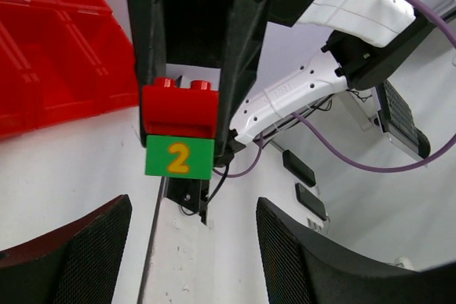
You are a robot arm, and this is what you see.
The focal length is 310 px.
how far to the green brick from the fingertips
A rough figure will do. 2 cm
